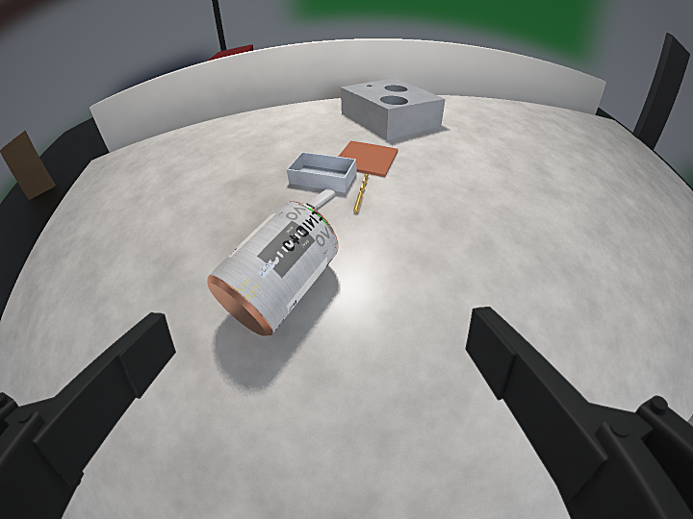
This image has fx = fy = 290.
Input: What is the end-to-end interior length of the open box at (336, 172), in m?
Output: 0.082
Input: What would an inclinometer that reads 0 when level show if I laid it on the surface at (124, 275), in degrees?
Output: 0
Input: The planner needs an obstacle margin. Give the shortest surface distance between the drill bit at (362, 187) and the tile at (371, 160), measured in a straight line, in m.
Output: 0.007
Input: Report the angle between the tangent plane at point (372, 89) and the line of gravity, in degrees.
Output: 90
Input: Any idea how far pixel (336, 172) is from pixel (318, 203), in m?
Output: 0.080
